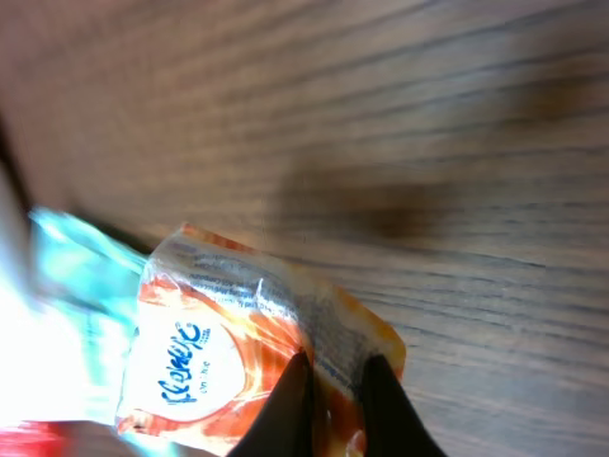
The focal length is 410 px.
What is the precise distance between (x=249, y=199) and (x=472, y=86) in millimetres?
93

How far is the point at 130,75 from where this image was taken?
16.8cm

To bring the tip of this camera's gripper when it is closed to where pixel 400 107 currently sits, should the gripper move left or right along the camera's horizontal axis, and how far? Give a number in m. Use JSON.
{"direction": "right", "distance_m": 0.022}

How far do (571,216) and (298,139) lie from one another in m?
0.091

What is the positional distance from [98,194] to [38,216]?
1.33 inches

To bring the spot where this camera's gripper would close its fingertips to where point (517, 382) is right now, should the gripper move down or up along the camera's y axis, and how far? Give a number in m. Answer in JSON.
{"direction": "down", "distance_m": 0.023}

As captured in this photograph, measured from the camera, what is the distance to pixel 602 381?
131 mm

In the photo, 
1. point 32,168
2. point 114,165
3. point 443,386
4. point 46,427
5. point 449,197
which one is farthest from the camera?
point 46,427

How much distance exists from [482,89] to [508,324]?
3.16 inches

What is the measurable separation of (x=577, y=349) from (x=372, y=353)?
9.1cm

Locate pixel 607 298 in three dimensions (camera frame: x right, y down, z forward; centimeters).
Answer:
(9.4, 2.2, 12.0)

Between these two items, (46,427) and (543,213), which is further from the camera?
(46,427)

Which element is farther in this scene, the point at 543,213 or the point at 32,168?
the point at 32,168

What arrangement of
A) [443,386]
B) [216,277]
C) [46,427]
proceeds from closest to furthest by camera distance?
1. [216,277]
2. [443,386]
3. [46,427]

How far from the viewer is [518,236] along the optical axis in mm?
124

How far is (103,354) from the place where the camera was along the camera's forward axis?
0.205 metres

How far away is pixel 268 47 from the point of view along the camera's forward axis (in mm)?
137

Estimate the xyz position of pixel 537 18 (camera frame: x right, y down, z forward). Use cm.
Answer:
(6.0, -5.4, 10.0)

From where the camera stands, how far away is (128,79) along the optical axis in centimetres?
17.0

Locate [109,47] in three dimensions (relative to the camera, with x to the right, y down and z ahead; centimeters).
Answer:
(-7.6, -7.1, 16.8)

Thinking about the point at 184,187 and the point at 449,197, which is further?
the point at 184,187

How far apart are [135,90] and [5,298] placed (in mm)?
141

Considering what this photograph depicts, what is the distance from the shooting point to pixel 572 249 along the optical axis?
11.9 centimetres

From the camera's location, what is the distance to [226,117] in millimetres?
156

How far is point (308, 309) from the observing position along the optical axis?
3.48 inches

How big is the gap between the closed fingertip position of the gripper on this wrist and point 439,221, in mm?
66

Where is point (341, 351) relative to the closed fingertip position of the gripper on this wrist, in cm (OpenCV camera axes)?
(0.0, -1.0, -1.1)
